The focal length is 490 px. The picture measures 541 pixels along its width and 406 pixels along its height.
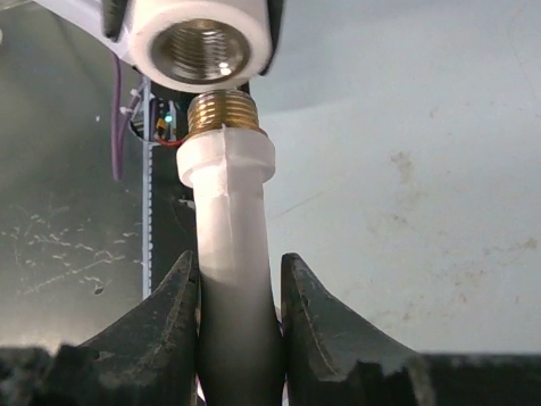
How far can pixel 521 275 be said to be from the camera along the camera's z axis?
47.8 centimetres

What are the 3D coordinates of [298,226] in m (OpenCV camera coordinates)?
(0.030, 0.027, 0.546)

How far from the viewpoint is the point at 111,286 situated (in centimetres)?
57.4

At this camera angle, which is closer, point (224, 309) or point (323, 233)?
point (224, 309)

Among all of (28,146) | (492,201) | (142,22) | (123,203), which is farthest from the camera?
(28,146)

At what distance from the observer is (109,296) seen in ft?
1.870

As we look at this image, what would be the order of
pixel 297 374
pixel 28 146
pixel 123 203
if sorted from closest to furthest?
1. pixel 297 374
2. pixel 123 203
3. pixel 28 146

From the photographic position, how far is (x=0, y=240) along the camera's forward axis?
63.4 cm

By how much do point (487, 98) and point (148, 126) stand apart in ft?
1.327

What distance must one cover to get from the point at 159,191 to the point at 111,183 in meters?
0.071

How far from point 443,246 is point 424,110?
15.5 cm

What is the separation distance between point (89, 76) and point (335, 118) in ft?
1.185

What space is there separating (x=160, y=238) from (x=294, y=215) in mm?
162

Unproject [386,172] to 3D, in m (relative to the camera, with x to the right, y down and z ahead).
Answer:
(0.126, -0.033, 0.541)

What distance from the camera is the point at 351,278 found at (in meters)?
0.515

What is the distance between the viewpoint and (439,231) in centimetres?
50.9

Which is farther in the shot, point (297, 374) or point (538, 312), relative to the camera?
point (538, 312)

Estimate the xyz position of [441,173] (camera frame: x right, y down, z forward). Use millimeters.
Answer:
(180, -31, 527)

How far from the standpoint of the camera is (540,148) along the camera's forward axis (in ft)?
1.674

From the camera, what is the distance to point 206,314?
0.380 feet

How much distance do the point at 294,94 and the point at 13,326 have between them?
0.451 meters

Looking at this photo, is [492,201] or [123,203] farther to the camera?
[123,203]

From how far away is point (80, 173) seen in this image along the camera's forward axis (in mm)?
636
